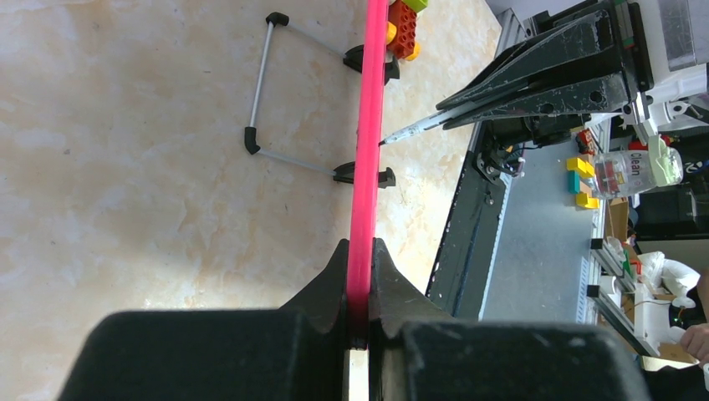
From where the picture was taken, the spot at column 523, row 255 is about 66.4 cm away.
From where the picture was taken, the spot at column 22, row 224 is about 23.5 cm away.
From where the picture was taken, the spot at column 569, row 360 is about 3.2 cm away.
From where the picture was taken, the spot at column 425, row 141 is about 52.5 cm away.
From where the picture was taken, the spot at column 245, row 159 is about 34.1 cm away.
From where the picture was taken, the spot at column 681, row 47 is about 16.1 cm away.
